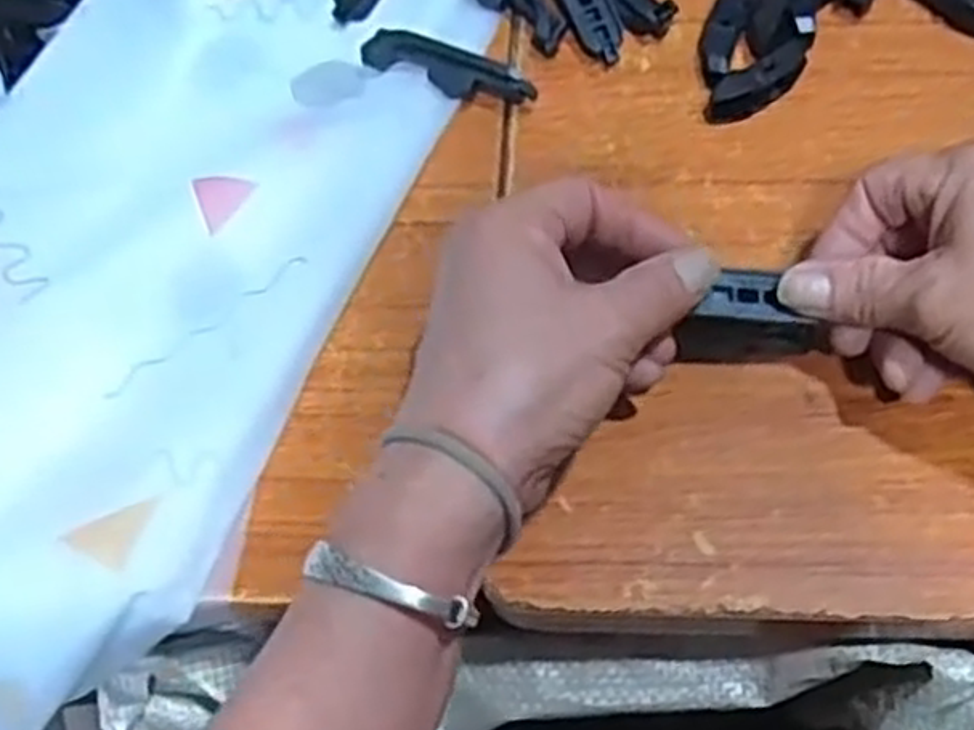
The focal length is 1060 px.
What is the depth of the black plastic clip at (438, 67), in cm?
44.6
